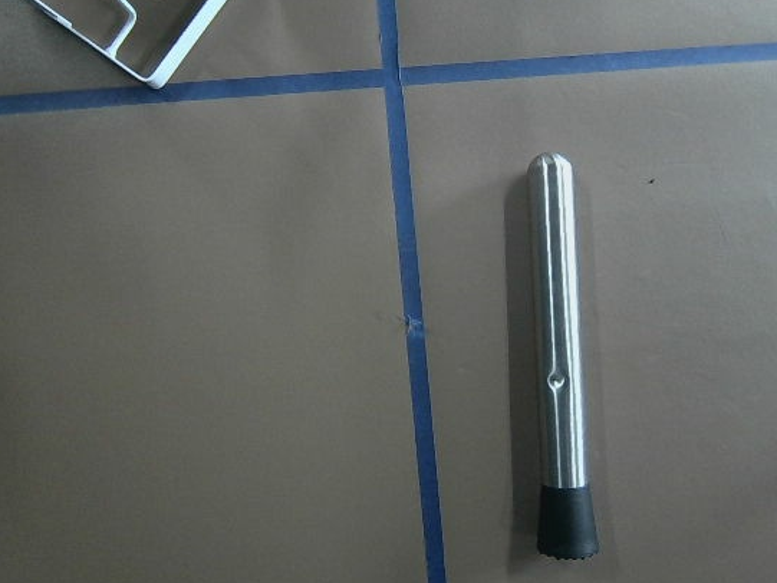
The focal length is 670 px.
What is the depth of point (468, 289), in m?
0.36
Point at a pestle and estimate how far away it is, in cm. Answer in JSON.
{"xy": [560, 364], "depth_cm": 34.4}
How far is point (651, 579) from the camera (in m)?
0.36
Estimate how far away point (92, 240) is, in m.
0.35
